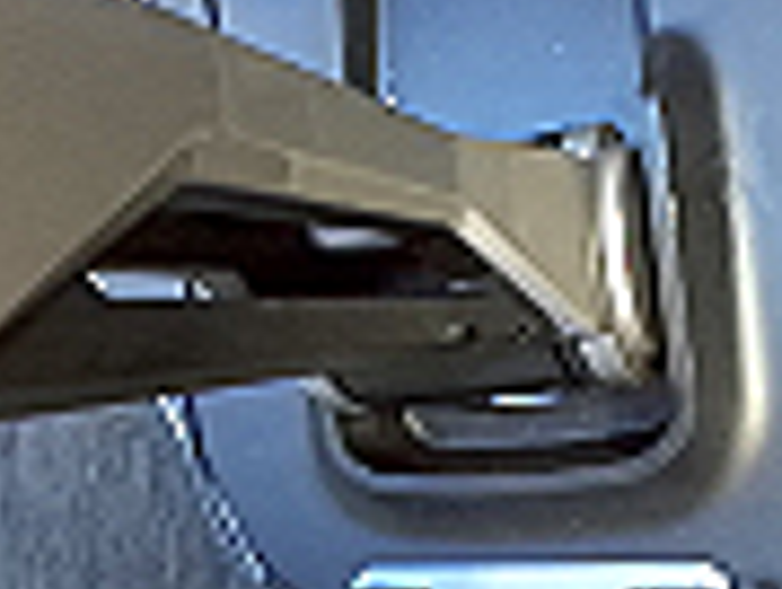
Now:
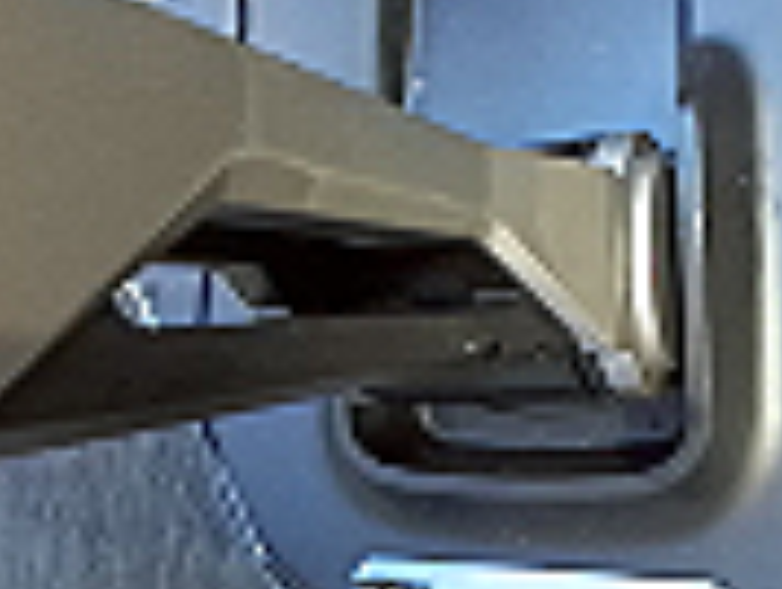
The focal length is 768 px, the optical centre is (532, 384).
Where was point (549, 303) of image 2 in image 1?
[522, 285]
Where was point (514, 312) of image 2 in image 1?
[489, 300]
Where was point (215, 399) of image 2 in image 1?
[194, 374]
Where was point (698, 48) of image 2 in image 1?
[656, 39]
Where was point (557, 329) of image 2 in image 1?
[534, 313]
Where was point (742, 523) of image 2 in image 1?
[734, 502]
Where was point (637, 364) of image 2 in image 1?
[618, 349]
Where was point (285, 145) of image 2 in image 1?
[250, 124]
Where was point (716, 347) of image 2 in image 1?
[694, 328]
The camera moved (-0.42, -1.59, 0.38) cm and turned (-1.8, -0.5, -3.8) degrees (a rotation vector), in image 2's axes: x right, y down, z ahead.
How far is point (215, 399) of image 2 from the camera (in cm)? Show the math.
In image 1: (194, 374)
Lens distortion: small
With the camera's turn undone = (194, 374) rotated by (1.8, 0.5, 3.8) degrees = (204, 328)
Shift in y = 328 − 399 = -71 px
Pixels from centre = 328 − 384 = -56 px
Depth = (focal length × move down − pixels from centre × move ahead) ÷ shift = (768 × (-1.59) − (-56) × 0.38) ÷ (-71) = (-1221.12 − (-21.28)) ÷ (-71) = -1199.84 ÷ (-71) = 16.9 cm
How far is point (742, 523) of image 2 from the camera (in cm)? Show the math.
In image 1: (734, 502)
Lens distortion: small
With the camera's turn undone = (734, 502) rotated by (1.8, 0.5, 3.8) degrees = (733, 491)
Shift in y = 491 − 523 = -32 px
Pixels from centre = 491 − 384 = 107 px
Depth = (focal length × move down − pixels from centre × move ahead) ÷ shift = (768 × (-1.59) − 107 × 0.38) ÷ (-32) = (-1221.12 − 40.66) ÷ (-32) = -1261.78 ÷ (-32) = 39.4 cm
